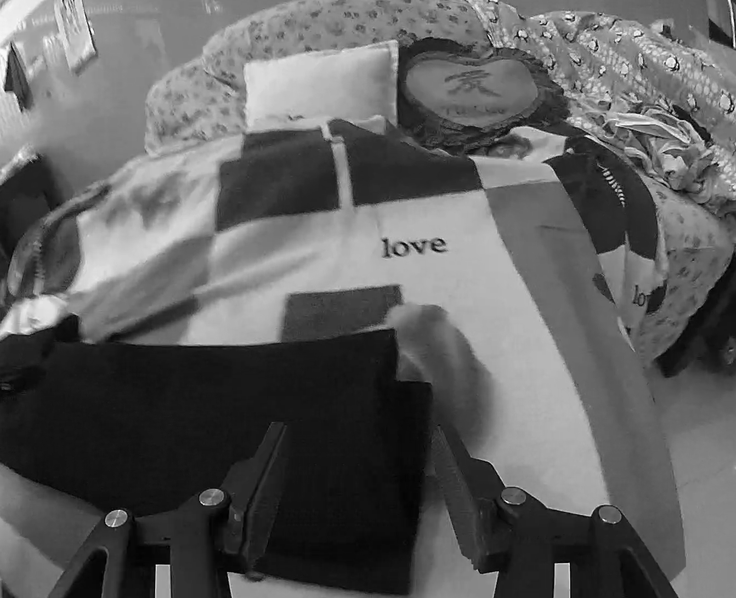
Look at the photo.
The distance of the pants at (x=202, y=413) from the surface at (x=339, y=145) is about 27.7 cm.
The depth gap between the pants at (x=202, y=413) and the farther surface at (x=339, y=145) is 16.6 cm.
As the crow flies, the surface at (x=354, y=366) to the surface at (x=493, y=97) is 76.3 cm.
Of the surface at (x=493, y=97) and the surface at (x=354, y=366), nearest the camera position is the surface at (x=354, y=366).
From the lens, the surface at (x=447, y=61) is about 72.1 cm away.
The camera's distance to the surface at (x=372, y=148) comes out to 31.7 cm.
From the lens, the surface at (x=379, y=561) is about 11.3 cm away.
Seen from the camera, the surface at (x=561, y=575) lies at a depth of 9.5 cm.
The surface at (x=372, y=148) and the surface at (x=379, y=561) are 33.3 cm apart.
